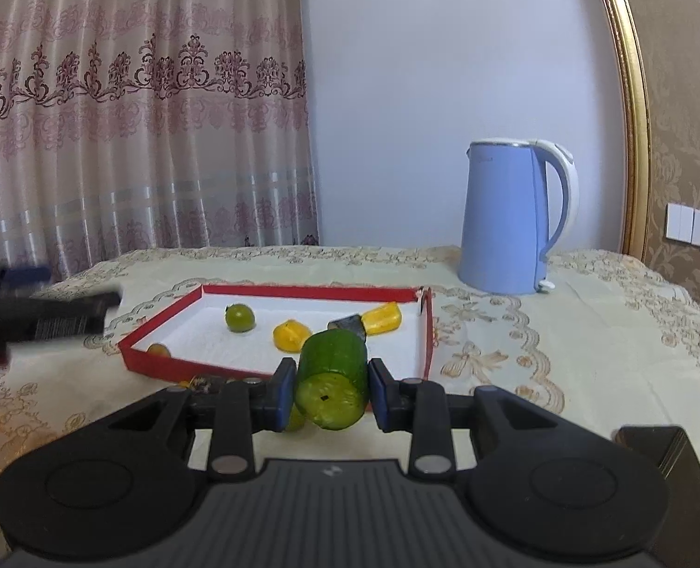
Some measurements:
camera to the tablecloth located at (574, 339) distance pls Roughly 34.8cm
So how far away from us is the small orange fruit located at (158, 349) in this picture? Roughly 31.8cm
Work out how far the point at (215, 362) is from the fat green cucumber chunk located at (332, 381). Roughly 26.3cm
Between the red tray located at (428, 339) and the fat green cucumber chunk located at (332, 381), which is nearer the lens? The fat green cucumber chunk
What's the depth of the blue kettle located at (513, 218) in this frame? Roughly 46.1cm
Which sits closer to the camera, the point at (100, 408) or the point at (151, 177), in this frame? The point at (100, 408)
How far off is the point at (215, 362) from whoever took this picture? Roughly 34.1cm
